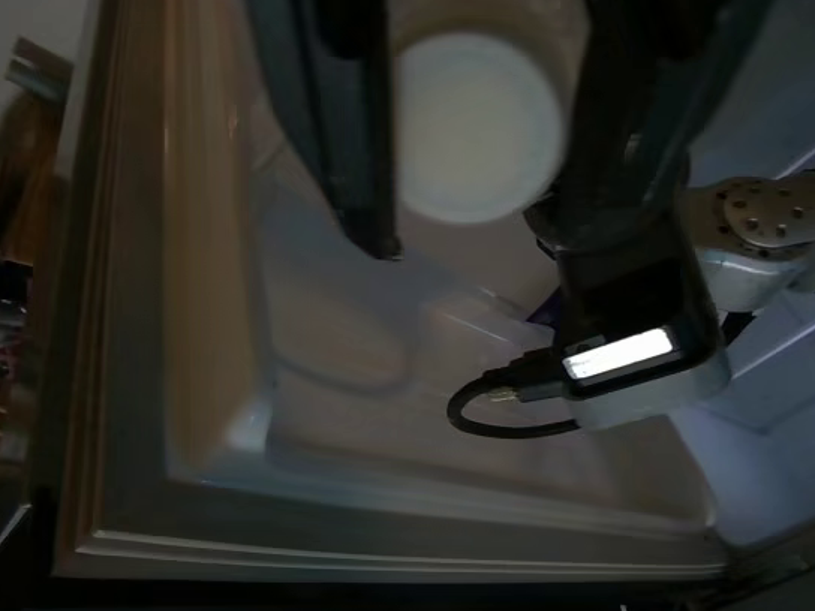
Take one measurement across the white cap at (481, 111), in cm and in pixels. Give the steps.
Physical size ~ 2.9 cm
Opposite edges: (481, 33), (481, 222)
Size in the image = 222 - 33 = 189 px
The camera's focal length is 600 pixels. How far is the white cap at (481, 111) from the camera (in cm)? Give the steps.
Depth = focal length * physical size / size in the image = 600 * 2.9 / 189 = 9.2 cm
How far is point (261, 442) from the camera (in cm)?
21.6
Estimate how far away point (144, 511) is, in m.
0.19
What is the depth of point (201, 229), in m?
0.26
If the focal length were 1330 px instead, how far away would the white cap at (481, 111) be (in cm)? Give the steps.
Depth = focal length * physical size / size in the image = 1330 * 2.9 / 189 = 20.4 cm
